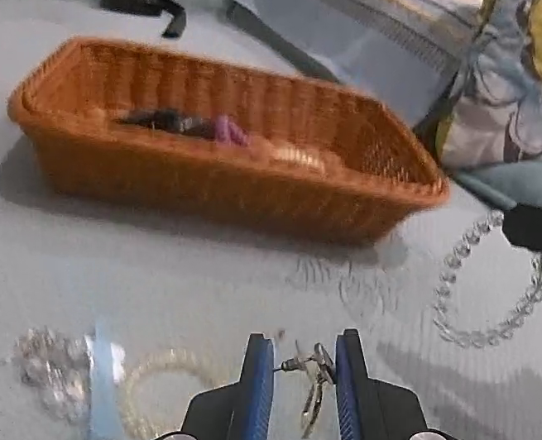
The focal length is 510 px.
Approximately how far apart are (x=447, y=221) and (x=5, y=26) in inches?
26.00

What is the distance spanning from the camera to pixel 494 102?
1.722 feet

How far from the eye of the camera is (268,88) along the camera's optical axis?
17.41 inches

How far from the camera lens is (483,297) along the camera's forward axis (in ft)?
1.141

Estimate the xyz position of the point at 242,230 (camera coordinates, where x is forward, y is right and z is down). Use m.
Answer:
(0.332, -0.019, 0.007)

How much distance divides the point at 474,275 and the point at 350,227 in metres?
0.118

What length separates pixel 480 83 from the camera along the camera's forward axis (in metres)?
0.530

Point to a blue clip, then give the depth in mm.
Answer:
(103, 387), 199 mm

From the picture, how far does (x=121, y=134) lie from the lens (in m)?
0.268

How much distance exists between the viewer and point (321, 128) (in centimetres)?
46.0

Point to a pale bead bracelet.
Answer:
(163,392)

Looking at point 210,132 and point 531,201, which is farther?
point 531,201

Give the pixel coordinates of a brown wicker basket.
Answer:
(223,139)

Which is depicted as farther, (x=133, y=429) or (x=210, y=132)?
(x=210, y=132)

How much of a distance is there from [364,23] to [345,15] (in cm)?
6.0

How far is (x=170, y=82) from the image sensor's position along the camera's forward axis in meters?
0.426

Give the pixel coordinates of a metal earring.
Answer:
(317, 375)

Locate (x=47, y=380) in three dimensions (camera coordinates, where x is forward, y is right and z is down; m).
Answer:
(0.193, -0.095, 0.067)

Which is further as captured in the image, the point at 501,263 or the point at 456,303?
the point at 501,263

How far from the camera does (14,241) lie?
26.2 centimetres

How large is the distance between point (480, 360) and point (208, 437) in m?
0.245
